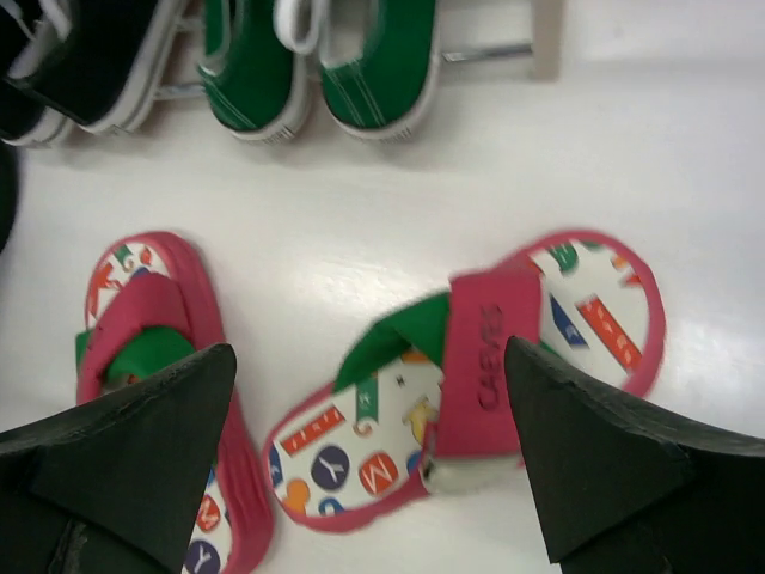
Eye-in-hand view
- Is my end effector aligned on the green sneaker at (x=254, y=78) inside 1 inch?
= no
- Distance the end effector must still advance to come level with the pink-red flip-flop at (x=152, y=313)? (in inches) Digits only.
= 3.9
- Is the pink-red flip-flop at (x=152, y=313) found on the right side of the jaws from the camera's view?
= no
